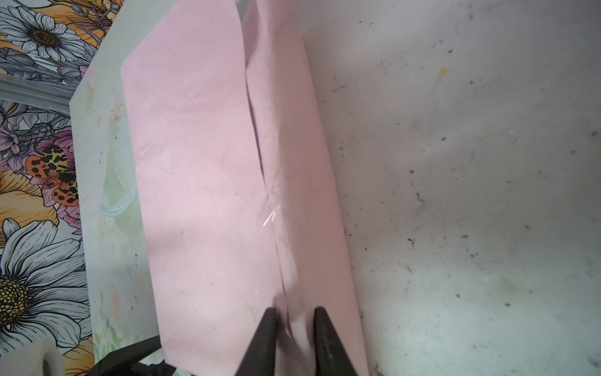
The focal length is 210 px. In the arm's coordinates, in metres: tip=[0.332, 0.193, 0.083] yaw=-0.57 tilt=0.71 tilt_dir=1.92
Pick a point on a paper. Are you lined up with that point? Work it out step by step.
Paper: at (201, 195)
Where the gripper would land, going straight down: (348, 268)
Gap right in the picture ≈ -0.059 m
Gap up in the picture ≈ 0.051 m
Picture right, in the arm's axes = (cos(yaw), sin(yaw)) = (cos(-0.57), sin(-0.57)) = (0.842, -0.540)
Picture up, in the arm's axes = (-sin(yaw), cos(yaw)) = (0.540, 0.842)
Move = gap right × picture right + gap up × picture up = -0.059 × (0.842, -0.540) + 0.051 × (0.540, 0.842) = (-0.022, 0.075) m
Goal = tip + move = (0.332, 0.193) + (-0.022, 0.075) = (0.310, 0.268) m
Length of the move = √((-0.022)² + 0.075²) = 0.078 m
Lined up (within 0.02 m)? 0.078 ≥ 0.02, so no
